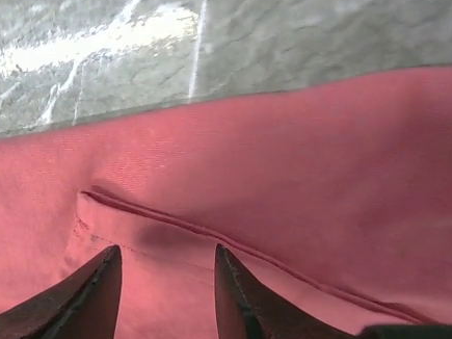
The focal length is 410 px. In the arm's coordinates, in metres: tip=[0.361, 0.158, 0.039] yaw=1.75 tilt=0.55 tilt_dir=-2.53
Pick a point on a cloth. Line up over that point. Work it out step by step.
Cloth: at (355, 190)
Spot straight below the gripper: (177, 239)
Error right in the image: about 0.063 m
Error up in the image: about 0.026 m
Image right, in the arm's axes = (cos(yaw), sin(yaw)) = (cos(1.75), sin(1.75)) = (-0.178, 0.984)
Image up, in the arm's axes = (-sin(yaw), cos(yaw)) = (-0.984, -0.178)
Move = error right * image right + error up * image up = 0.063 * (-0.178, 0.984) + 0.026 * (-0.984, -0.178) = (-0.037, 0.057) m
Target = tip + move = (0.361, 0.158) + (-0.037, 0.057) = (0.324, 0.215) m
Length of the move = sqrt((-0.037)^2 + 0.057^2) = 0.068 m
Lined up already (within 0.02 m)? 0.068 >= 0.02, so no
